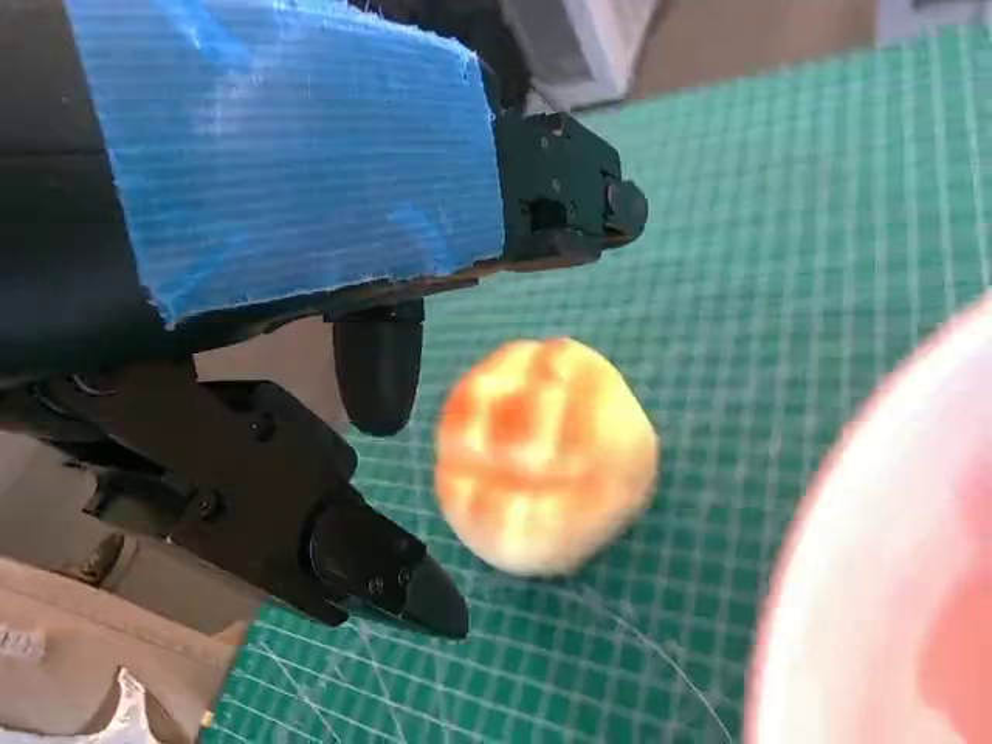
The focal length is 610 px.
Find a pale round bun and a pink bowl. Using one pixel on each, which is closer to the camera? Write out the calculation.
Pale round bun: at (549, 448), depth ≈ 18.5 cm
Pink bowl: at (873, 651), depth ≈ 10.7 cm
Comparison: 10.7 < 18.5
Answer: pink bowl
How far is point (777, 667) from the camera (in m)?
0.084
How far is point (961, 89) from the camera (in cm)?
24.1
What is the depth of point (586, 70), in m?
1.477
